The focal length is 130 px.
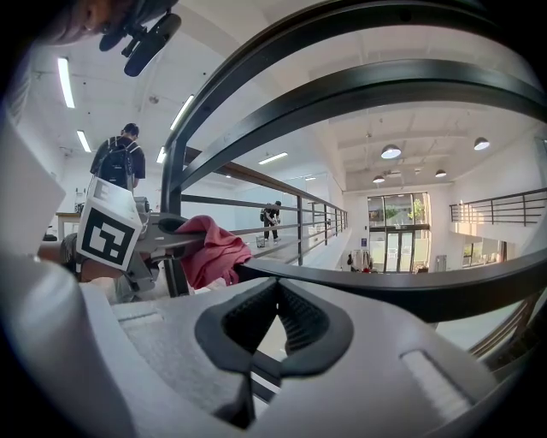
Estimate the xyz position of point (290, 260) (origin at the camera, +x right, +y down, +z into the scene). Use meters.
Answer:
(0.123, 0.436, 1.236)

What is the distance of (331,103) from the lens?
9.3 centimetres

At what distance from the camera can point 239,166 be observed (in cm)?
72.8

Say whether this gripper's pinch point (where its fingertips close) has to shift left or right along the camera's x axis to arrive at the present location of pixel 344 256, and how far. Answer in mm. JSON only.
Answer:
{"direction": "right", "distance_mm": 3550}

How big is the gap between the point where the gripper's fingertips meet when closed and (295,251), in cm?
144.0

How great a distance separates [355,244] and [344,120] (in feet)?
18.602

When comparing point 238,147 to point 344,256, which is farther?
point 344,256

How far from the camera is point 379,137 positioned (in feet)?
9.632

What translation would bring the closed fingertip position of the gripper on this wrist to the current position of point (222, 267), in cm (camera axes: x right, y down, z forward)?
(-7.4, 2.2, 6.9)

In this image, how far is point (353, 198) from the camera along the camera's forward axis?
6163 millimetres

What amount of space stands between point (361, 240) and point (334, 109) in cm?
732.7

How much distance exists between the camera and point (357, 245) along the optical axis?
5.975 m

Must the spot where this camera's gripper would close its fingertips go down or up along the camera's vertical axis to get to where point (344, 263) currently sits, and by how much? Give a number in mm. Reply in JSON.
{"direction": "down", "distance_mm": 2476}

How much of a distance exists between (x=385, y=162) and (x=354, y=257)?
459.1cm

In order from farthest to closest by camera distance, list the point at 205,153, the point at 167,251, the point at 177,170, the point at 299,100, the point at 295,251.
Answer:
the point at 295,251 → the point at 177,170 → the point at 205,153 → the point at 167,251 → the point at 299,100

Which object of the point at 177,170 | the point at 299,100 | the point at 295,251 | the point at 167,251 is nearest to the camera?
the point at 299,100

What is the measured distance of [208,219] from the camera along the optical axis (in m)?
0.192

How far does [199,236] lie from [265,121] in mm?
187

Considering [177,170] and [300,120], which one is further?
[177,170]

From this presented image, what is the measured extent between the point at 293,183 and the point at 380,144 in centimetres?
340.7

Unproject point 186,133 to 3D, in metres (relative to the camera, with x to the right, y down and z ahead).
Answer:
(-0.284, -0.258, 0.315)

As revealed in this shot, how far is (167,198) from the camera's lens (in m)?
0.335

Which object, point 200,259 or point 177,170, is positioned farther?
point 177,170

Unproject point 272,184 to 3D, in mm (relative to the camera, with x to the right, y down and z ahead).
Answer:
(-43, -252, 1001)

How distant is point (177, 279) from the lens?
0.325 m

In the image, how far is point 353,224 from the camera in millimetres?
6143

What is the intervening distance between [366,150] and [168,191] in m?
5.197
